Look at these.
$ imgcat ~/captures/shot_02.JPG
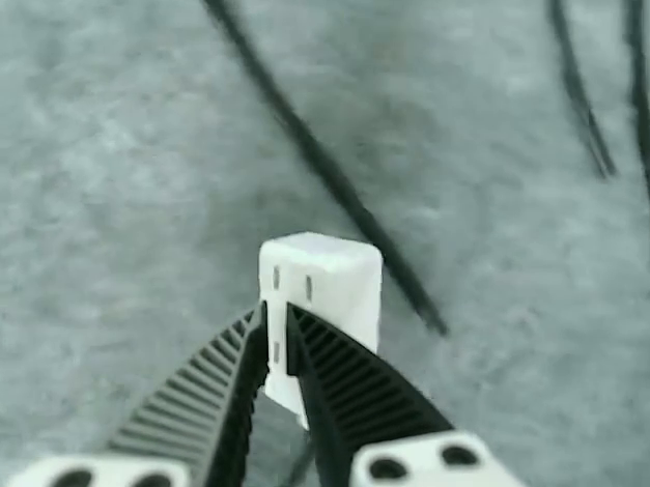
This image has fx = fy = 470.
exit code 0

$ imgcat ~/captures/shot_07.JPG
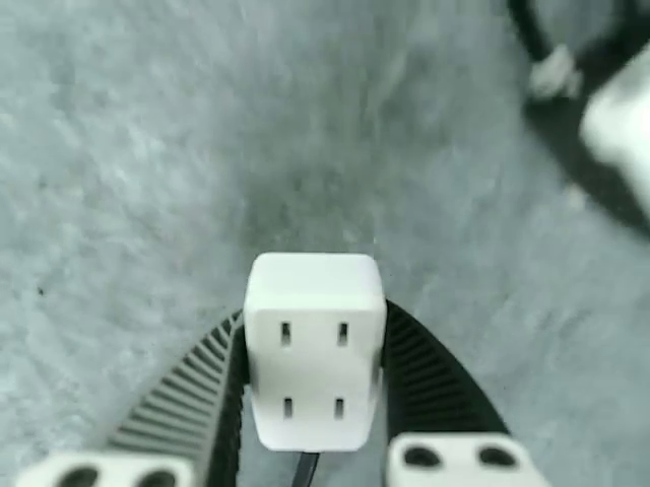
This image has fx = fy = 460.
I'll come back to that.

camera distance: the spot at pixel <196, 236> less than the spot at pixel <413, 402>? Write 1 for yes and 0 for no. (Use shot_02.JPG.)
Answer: 0
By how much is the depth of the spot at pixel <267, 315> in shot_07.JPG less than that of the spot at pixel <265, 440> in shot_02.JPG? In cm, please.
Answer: 4.7 centimeters
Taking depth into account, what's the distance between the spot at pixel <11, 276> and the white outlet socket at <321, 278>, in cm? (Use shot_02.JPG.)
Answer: 10.0 centimeters
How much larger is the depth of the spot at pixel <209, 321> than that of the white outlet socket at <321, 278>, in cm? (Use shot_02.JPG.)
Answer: 3.2 centimeters
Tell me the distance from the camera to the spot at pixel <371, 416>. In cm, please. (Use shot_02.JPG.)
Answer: 8.9 centimeters
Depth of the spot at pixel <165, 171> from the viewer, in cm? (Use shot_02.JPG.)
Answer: 14.0 centimeters
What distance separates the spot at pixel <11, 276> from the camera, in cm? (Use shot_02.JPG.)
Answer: 14.5 centimeters
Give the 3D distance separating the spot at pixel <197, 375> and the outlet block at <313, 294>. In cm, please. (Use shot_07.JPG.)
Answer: 3.3 centimeters
